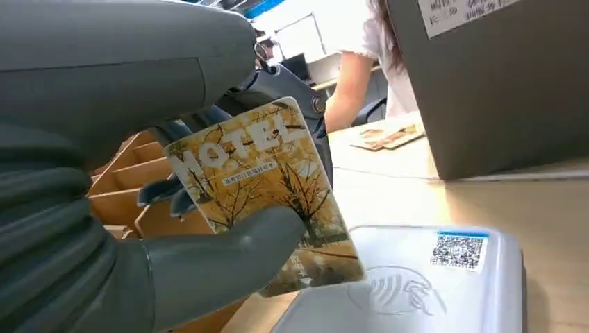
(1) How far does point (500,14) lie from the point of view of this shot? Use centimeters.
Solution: In this image, the depth of point (500,14) is roughly 17.6cm.
